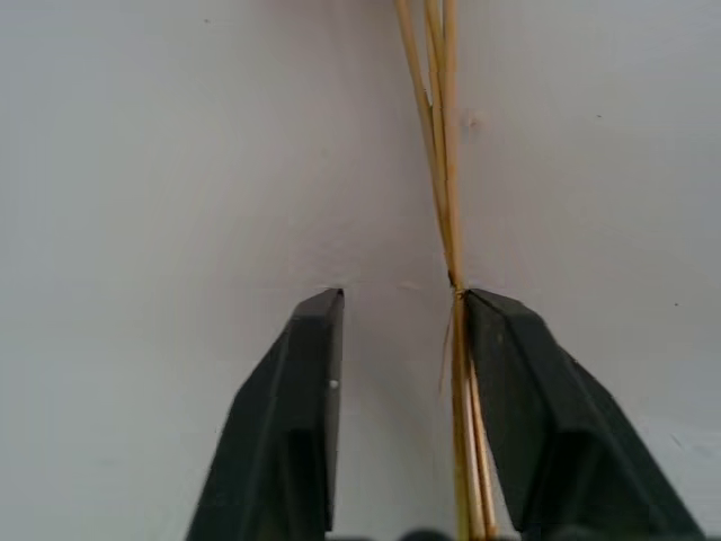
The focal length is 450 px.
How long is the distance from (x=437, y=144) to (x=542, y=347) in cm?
5.3

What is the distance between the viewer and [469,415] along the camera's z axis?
10.3cm

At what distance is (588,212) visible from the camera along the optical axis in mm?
108

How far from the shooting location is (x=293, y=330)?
78 mm

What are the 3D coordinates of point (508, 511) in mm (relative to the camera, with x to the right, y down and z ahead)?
(26, 41, 77)

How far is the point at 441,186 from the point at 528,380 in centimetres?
5.1

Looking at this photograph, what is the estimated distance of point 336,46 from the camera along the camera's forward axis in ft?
0.37

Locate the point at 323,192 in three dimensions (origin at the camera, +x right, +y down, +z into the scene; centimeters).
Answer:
(-0.9, -2.1, 11.3)

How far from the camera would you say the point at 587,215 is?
0.355ft

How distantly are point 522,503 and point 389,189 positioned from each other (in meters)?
0.07

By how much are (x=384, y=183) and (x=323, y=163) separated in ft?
0.06

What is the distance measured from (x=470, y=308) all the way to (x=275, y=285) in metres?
0.05

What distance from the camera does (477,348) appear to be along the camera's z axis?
0.321ft

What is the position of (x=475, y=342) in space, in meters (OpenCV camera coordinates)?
(0.026, 0.015, 0.099)

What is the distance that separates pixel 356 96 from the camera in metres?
0.11

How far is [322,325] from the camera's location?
7.8 centimetres

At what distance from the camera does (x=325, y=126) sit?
0.373ft

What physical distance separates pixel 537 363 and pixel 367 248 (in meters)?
0.05
